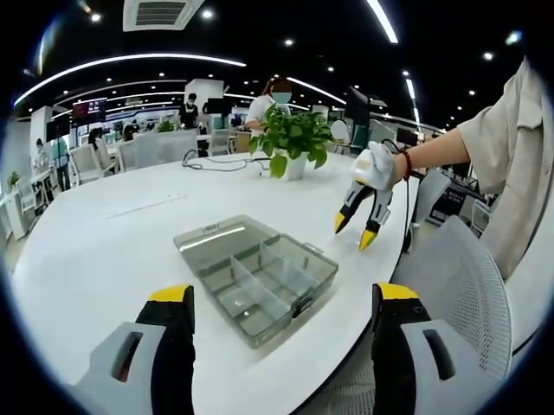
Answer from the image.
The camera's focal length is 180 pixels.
the point at (292, 162) or the point at (209, 122) nearer to camera Answer: The point at (292, 162).
How far is the point at (292, 162) from the point at (406, 91)? Answer: Approx. 547.8 cm.
Please tell me the depth of the point at (264, 253) as seen from the camera. Answer: Approx. 27.3 cm.
How far back from the lens is the point at (318, 124)? Answer: Approx. 67.8 cm.
Is the point at (138, 252) more than 20 cm from where the picture was taken? Answer: Yes.
